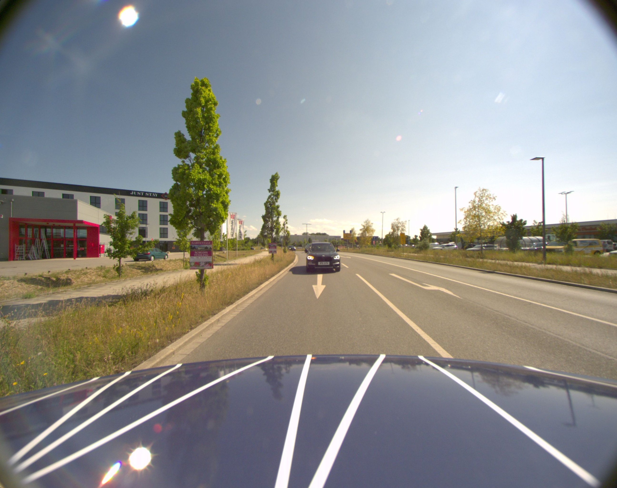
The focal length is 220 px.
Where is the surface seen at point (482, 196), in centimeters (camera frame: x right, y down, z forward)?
(1746, -500, 2190)

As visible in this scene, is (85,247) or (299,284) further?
(85,247)

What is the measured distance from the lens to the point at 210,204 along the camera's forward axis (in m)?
6.13

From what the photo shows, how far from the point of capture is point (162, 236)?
174 feet

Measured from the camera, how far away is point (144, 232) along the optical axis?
51.2 meters

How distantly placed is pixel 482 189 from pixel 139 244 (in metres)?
30.5

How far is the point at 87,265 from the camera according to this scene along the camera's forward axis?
19283mm

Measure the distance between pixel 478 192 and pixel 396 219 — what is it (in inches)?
699

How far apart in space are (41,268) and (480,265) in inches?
1228

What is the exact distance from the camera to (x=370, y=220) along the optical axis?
55622 millimetres

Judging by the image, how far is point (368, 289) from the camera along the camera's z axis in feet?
25.1

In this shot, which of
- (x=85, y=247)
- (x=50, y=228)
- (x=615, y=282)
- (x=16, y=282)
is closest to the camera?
(x=615, y=282)

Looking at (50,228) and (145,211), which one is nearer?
(50,228)

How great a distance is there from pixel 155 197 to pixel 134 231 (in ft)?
155

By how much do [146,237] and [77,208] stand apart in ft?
97.7

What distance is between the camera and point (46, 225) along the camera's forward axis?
25.7 metres

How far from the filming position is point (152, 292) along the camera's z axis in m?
6.35

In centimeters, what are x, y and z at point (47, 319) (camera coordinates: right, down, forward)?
(-580, 160, 479)

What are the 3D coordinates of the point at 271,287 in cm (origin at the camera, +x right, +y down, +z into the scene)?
(-152, 161, 866)

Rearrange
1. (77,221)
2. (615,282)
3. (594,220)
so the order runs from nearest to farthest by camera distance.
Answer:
(615,282) < (77,221) < (594,220)

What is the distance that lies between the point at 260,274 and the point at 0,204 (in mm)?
31759

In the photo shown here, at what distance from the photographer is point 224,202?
658 cm

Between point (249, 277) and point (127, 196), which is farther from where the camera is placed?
point (127, 196)
